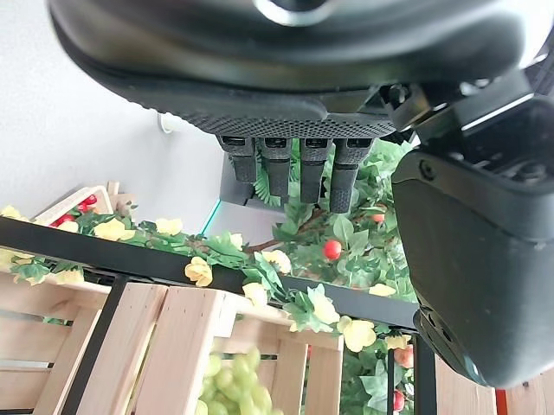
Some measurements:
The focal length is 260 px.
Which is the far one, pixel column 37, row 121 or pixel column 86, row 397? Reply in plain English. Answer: The more distant is pixel column 37, row 121.
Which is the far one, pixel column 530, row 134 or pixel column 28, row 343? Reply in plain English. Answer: The more distant is pixel column 28, row 343.
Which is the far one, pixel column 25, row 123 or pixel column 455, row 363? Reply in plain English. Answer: The more distant is pixel column 25, row 123.
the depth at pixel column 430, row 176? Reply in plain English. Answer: Around 6.6 centimetres.
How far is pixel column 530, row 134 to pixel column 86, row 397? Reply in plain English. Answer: Looks like 32.9 centimetres.
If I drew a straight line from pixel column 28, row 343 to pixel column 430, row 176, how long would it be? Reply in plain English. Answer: It's about 62.2 centimetres.
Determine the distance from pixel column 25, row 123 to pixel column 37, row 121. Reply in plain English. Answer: Somewhere around 5.0 centimetres.
